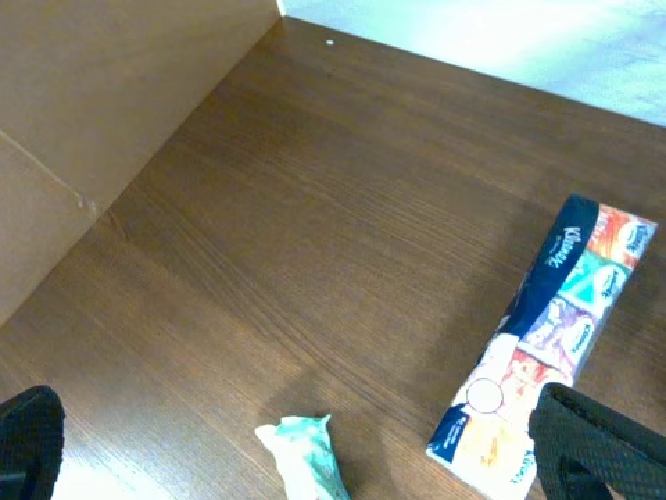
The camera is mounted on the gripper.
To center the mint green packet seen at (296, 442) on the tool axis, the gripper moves 0.01 m left and 0.24 m down.
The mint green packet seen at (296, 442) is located 0.31 m from the end effector's fingertips.
